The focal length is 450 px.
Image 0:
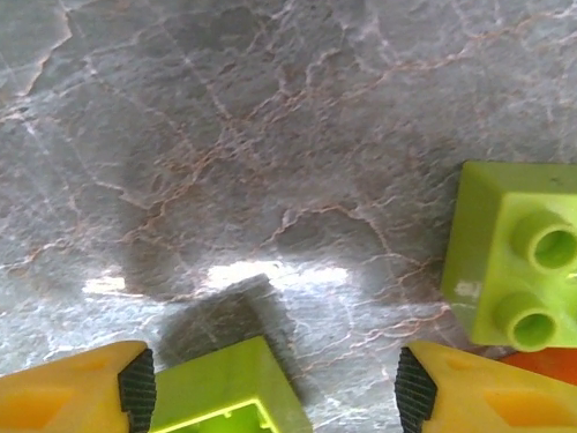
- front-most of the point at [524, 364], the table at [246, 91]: The table at [246, 91]
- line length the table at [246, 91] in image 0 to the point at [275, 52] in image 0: 0.009 m
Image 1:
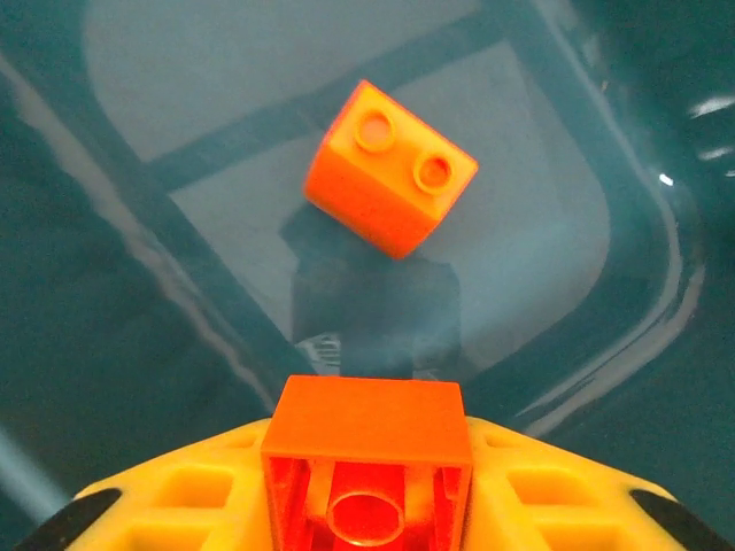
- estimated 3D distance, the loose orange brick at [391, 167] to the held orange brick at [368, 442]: 0.059 m
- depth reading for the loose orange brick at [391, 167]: 0.100 m
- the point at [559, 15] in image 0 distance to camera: 0.083 m
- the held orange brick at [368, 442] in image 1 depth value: 0.070 m
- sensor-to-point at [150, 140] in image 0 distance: 0.091 m
